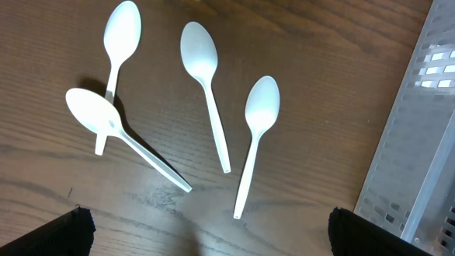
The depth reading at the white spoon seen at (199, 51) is 26.5cm.
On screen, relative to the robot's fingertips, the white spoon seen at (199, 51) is higher.
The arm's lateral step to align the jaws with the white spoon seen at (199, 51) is 0.9cm to the left.
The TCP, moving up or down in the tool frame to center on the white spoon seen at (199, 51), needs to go 3.2cm up.
